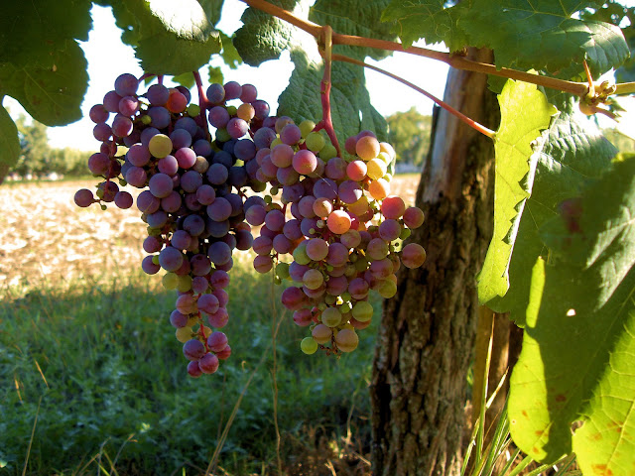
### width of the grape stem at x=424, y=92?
~0.3 centimeters.

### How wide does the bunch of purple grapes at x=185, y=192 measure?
~11.7 centimeters.

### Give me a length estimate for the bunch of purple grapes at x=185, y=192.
~18.3 centimeters.

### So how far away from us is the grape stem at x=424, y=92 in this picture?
~54.7 centimeters.

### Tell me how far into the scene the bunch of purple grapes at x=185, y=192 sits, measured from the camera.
~51.3 centimeters.

